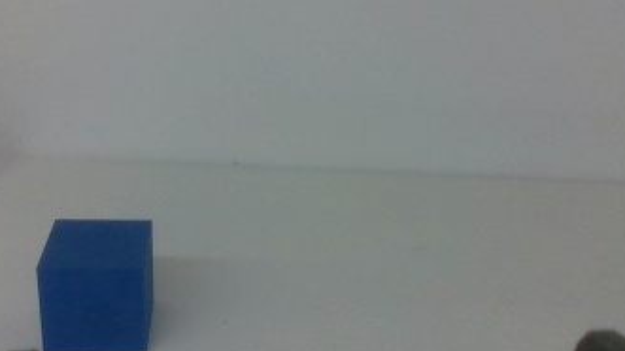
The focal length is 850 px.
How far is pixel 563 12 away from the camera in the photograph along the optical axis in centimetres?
60.6

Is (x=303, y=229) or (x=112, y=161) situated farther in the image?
(x=112, y=161)

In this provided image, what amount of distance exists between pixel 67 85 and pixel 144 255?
0.259 m

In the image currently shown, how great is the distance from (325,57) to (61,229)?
0.828ft

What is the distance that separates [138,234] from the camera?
0.445 m

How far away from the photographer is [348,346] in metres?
0.455

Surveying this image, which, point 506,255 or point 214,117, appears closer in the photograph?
point 506,255

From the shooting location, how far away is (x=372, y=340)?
1.512 ft

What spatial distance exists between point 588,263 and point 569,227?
5.0cm

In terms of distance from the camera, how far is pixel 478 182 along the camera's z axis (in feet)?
2.169

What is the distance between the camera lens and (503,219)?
60.3 centimetres

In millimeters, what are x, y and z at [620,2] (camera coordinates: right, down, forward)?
(214, -120, 602)

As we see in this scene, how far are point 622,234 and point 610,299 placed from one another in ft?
0.304

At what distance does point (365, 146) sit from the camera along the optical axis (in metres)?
0.651

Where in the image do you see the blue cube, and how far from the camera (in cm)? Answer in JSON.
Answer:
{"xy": [97, 285], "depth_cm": 41.5}

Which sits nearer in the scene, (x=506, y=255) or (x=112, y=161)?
(x=506, y=255)

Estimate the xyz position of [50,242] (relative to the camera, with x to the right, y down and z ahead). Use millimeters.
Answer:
(-134, 34, 435)

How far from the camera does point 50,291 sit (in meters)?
0.416
